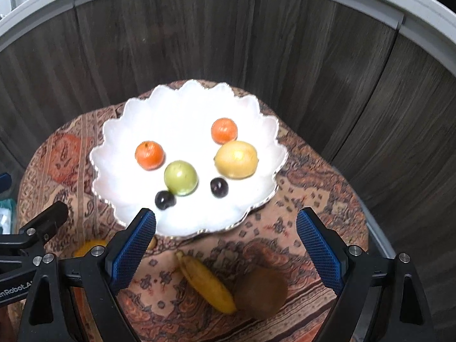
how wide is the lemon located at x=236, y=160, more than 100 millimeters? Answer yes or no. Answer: no
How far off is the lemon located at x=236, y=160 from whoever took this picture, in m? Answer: Roughly 0.267 meters from the viewpoint.
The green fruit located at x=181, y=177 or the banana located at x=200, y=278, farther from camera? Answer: The green fruit is more distant.
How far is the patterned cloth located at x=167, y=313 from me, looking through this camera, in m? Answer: The patterned cloth located at x=167, y=313 sits about 0.175 meters away.
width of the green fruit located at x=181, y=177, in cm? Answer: Somewhere near 4.5 centimeters.
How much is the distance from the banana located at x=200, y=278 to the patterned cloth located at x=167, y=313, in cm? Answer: Looks like 7.0 centimeters.
